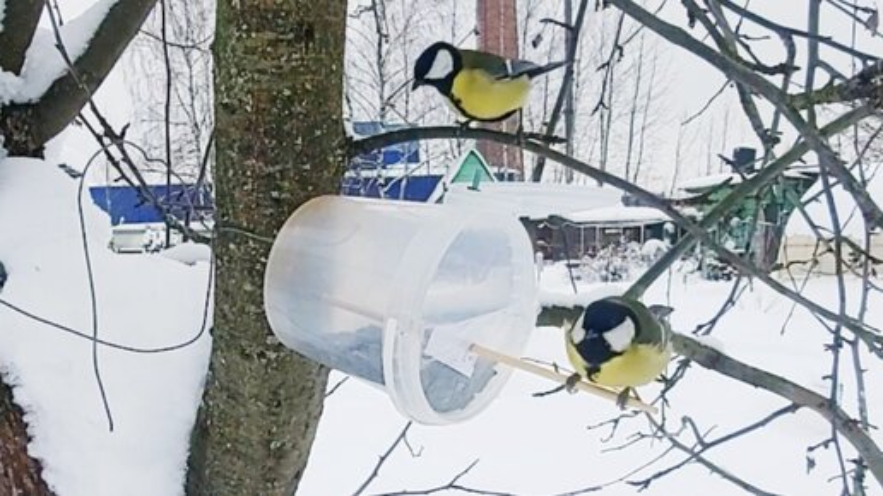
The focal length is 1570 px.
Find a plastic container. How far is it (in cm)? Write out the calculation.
Position in the image: (404, 296)
Opposite edges: (267, 262), (531, 330)
Apparent span = √((531 − 267)² + (330 − 262)²) = 273 px
True span ≈ 17.0 cm
Distance = focal length × true span ÷ apparent span = 1570 × 17.0 ÷ 273 = 97.8 cm
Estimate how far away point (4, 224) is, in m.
1.146
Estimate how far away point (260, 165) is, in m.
1.027
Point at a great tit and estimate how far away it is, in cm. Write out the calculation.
Position in the image: (478, 81)
Opposite edges: (414, 69), (529, 89)
Apparent span = √((529 − 414)² + (89 − 69)²) = 117 px
True span ≈ 10.3 cm
Distance = focal length × true span ÷ apparent span = 1570 × 10.3 ÷ 117 = 138.2 cm
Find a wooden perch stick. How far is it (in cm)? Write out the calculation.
Position in the image: (558, 377)
Opposite edges: (469, 348), (657, 411)
Apparent span = √((657 − 469)² + (411 − 348)²) = 198 px
True span ≈ 12.4 cm
Distance = focal length × true span ÷ apparent span = 1570 × 12.4 ÷ 198 = 98.3 cm
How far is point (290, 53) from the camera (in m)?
1.016
